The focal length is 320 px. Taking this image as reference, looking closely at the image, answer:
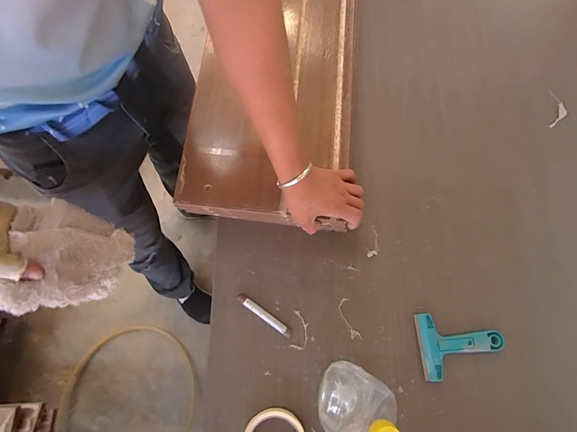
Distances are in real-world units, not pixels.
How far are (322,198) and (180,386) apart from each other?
89.2 centimetres

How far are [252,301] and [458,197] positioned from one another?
0.44 meters

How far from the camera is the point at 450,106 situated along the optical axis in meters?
0.68

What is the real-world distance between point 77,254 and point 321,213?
0.35 meters

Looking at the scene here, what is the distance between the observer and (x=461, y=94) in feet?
2.26

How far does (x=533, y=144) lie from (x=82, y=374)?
1.38 meters

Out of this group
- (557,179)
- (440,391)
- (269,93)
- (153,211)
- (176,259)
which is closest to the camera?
(269,93)

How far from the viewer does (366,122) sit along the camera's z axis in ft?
2.12

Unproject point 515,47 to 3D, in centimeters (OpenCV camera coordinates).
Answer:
(51.7, -38.5, 73.0)

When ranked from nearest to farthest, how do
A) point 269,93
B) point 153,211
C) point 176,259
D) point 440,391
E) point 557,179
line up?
point 269,93
point 440,391
point 557,179
point 153,211
point 176,259

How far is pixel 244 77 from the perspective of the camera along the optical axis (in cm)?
39.6

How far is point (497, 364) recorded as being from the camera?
0.53 m

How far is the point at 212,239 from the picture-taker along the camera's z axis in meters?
1.23

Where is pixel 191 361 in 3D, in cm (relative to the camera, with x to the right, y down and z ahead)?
(-32.2, 48.6, 105.9)

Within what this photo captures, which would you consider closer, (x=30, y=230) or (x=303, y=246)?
(x=30, y=230)

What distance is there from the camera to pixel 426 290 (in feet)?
1.84

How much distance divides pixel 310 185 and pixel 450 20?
617 mm

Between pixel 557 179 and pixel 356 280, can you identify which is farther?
pixel 557 179

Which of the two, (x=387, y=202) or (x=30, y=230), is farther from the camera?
(x=387, y=202)

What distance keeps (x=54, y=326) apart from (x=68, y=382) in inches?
7.33

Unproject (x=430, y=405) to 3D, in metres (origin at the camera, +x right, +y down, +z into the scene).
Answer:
(0.223, 0.298, 0.501)

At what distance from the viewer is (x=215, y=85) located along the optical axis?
0.56 m

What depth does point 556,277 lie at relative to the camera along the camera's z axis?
0.56 m
